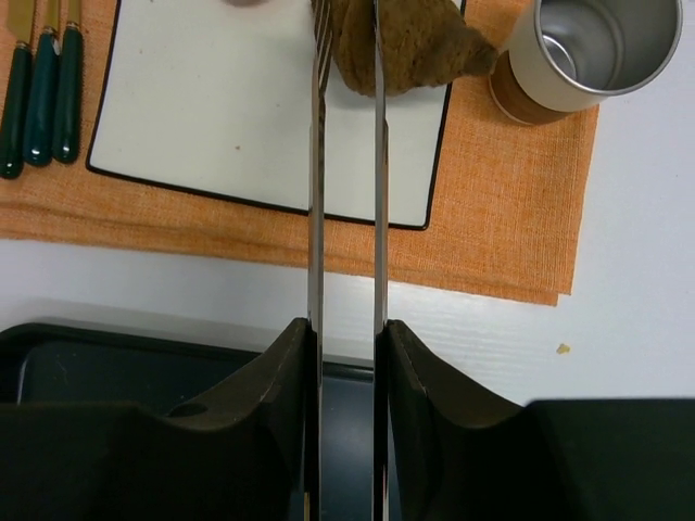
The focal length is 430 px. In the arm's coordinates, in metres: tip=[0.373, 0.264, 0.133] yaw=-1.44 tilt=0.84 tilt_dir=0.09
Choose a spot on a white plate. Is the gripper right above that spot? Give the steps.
White plate: pixel (206, 113)
Spot straight below the gripper: (339, 293)
Gap right in the picture: about -0.084 m
Gap up in the picture: about 0.118 m
Picture right, in the arm's axes = (cos(yaw), sin(yaw)) = (cos(-1.44), sin(-1.44)) = (0.130, -0.991)
Picture up, in the arm's axes = (-sin(yaw), cos(yaw)) = (0.991, 0.130)
Move = gap right * picture right + gap up * picture up = -0.084 * (0.130, -0.991) + 0.118 * (0.991, 0.130) = (0.106, 0.099) m
Goal = tip + move = (0.373, 0.264) + (0.106, 0.099) = (0.479, 0.363) m
Distance to move = sqrt(0.106^2 + 0.099^2) = 0.145 m
Lined up (within 0.02 m)? 0.145 >= 0.02, so no
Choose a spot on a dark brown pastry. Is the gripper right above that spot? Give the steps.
Dark brown pastry: pixel (430, 48)
Spot straight below the gripper: (339, 293)
Gap right in the picture: about 0.048 m
Gap up in the picture: about 0.136 m
Picture right, in the arm's axes = (cos(yaw), sin(yaw)) = (cos(-1.44), sin(-1.44)) = (0.130, -0.991)
Picture up, in the arm's axes = (-sin(yaw), cos(yaw)) = (0.991, 0.130)
Move = gap right * picture right + gap up * picture up = 0.048 * (0.130, -0.991) + 0.136 * (0.991, 0.130) = (0.141, -0.030) m
Goal = tip + move = (0.373, 0.264) + (0.141, -0.030) = (0.514, 0.234) m
Distance to move = sqrt(0.141^2 + (-0.030)^2) = 0.144 m
Lined up (within 0.02 m)? 0.144 >= 0.02, so no
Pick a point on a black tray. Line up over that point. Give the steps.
Black tray: pixel (49, 363)
Spot straight below the gripper: (339, 293)
Gap right in the picture: about -0.198 m
Gap up in the picture: about -0.045 m
Picture right, in the arm's axes = (cos(yaw), sin(yaw)) = (cos(-1.44), sin(-1.44)) = (0.130, -0.991)
Picture up, in the arm's axes = (-sin(yaw), cos(yaw)) = (0.991, 0.130)
Move = gap right * picture right + gap up * picture up = -0.198 * (0.130, -0.991) + (-0.045) * (0.991, 0.130) = (-0.070, 0.190) m
Goal = tip + move = (0.373, 0.264) + (-0.070, 0.190) = (0.303, 0.454) m
Distance to move = sqrt((-0.070)^2 + 0.190^2) = 0.202 m
Lined up already (within 0.02 m)? 0.202 >= 0.02, so no
